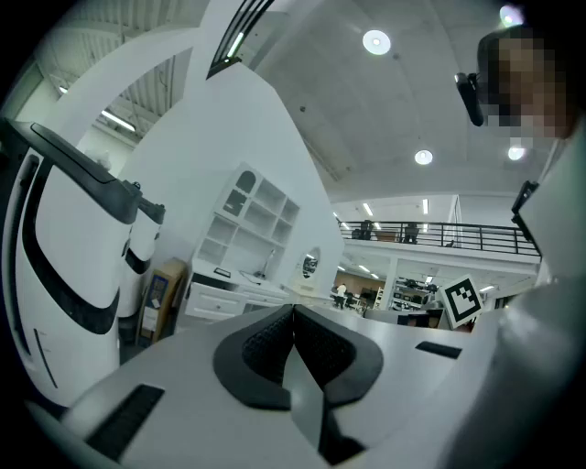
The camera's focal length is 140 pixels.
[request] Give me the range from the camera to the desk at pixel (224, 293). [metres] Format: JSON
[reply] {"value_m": 0.81}
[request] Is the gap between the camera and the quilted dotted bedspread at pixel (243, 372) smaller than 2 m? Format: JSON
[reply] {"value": null}
